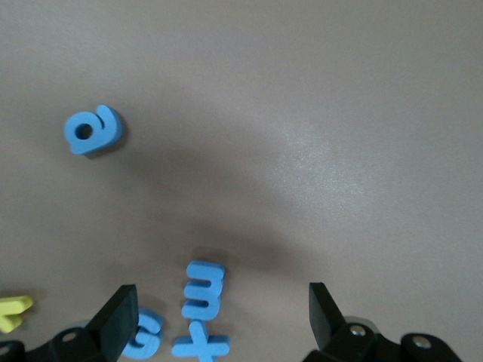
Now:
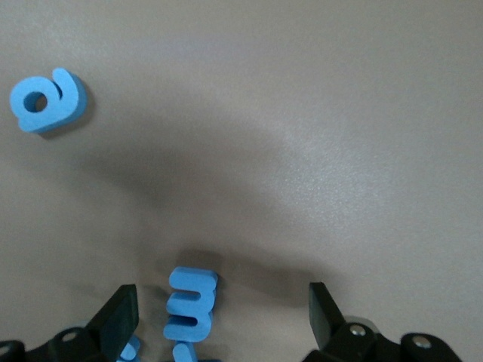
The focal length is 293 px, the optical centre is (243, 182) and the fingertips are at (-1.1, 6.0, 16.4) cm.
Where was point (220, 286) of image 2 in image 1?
[227, 276]
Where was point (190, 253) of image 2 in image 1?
[203, 249]
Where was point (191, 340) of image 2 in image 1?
[203, 318]
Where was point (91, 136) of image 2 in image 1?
[125, 155]
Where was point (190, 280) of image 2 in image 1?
[203, 271]
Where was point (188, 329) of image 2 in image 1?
[201, 310]
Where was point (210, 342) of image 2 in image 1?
[219, 320]
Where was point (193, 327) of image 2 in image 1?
[205, 308]
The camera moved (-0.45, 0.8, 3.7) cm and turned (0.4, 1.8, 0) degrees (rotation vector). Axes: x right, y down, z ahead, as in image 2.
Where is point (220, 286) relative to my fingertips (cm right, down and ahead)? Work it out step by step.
Match in image 1: (227, 276)
Lens distortion: small
Without the rotation = (227, 276) rotated by (-0.4, -1.8, 0) degrees = (218, 278)
Shift in y = 278 - 286 = -8 px, too small to triangulate
Depth ~ 15.2 cm
Right of the camera = (x - centre x) * depth / focal length = (220 - 243) * 15.2 / 293 = -1.2 cm
Down from the camera = (y - centre y) * depth / focal length = (286 - 182) * 15.2 / 293 = 5.4 cm
Offset = (right, down, depth) - fingertips = (-1.2, 5.4, 15.2) - (-1.1, 6.0, 16.4) = (-0.1, -0.6, -1.2) cm
If I closed now, would that point be between the fingertips? yes
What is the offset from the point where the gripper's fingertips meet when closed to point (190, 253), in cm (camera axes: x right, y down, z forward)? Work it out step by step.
Match in image 1: (203, 249)
Lens distortion: small
Without the rotation = (203, 249) rotated by (-0.4, -1.8, 0) degrees = (194, 251)
Shift in x = 194 - 190 = 4 px, too small to triangulate
Depth ~ 15.1 cm
Right of the camera = (x - centre x) * depth / focal length = (190 - 243) * 15.1 / 293 = -2.7 cm
Down from the camera = (y - centre y) * depth / focal length = (253 - 182) * 15.1 / 293 = 3.7 cm
Offset = (right, down, depth) - fingertips = (-2.7, 3.7, 15.1) - (-1.1, 6.0, 16.4) = (-1.6, -2.3, -1.3) cm
If I closed now, would that point be between the fingertips? no
